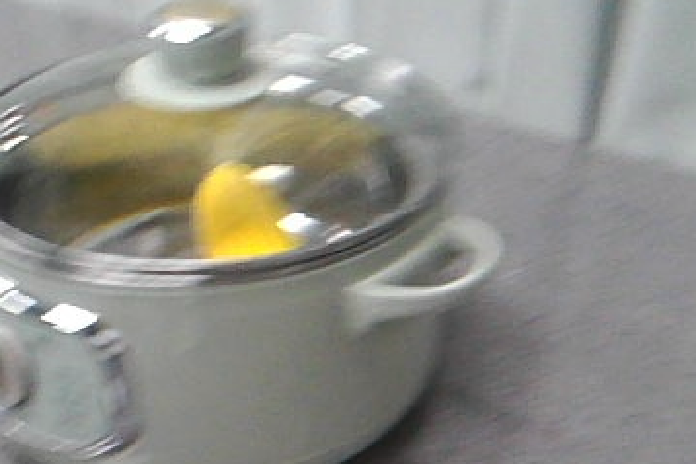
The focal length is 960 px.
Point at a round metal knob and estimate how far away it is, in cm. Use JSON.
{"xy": [197, 34], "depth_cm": 41.2}
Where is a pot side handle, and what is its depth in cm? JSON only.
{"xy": [381, 297], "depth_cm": 38.5}
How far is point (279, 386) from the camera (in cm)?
40.2
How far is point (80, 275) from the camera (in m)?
0.38
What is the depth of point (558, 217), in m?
0.67
